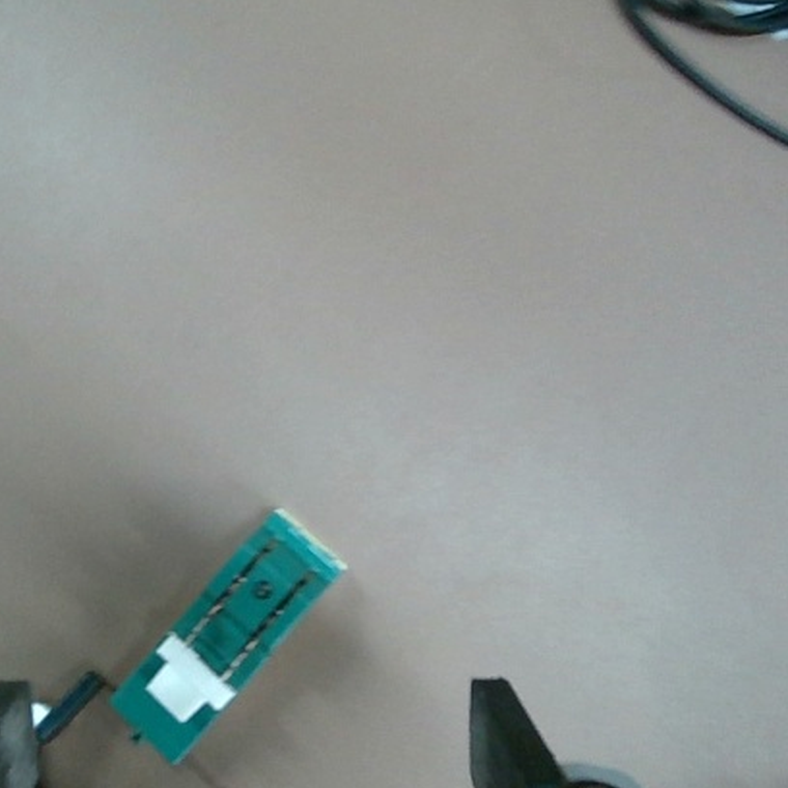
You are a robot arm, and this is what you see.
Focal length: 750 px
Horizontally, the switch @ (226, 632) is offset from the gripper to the left.
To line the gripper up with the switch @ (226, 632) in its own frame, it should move 0.8 inches to the left and 2.1 inches down.
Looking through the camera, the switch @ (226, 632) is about 13.5 inches away.
